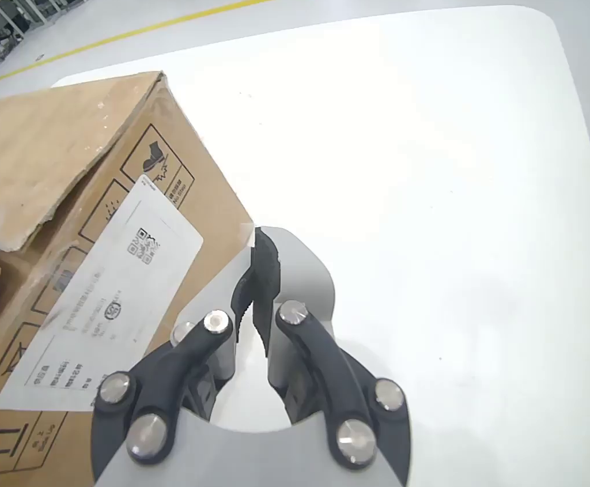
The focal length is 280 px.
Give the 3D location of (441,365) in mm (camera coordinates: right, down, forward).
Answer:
(102, 86, 201)

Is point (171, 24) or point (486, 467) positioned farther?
point (171, 24)

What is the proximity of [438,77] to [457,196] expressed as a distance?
162 millimetres

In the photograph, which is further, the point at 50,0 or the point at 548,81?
the point at 50,0

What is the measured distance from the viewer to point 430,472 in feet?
0.570

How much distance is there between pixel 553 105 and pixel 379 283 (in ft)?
0.817

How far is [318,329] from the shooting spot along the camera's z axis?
83 mm

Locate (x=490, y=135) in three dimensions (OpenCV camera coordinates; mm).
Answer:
(184, -102, 276)

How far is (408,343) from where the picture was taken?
213 mm

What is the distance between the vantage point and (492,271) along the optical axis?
0.729 feet

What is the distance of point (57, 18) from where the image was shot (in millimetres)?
3295

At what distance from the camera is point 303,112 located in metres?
0.348

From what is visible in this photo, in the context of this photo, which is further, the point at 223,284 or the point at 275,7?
the point at 275,7

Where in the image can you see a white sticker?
(101, 312)

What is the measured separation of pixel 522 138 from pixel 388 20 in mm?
261

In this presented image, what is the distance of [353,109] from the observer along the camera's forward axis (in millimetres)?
331

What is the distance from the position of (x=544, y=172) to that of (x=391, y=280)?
163 millimetres

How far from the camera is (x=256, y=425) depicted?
207 millimetres
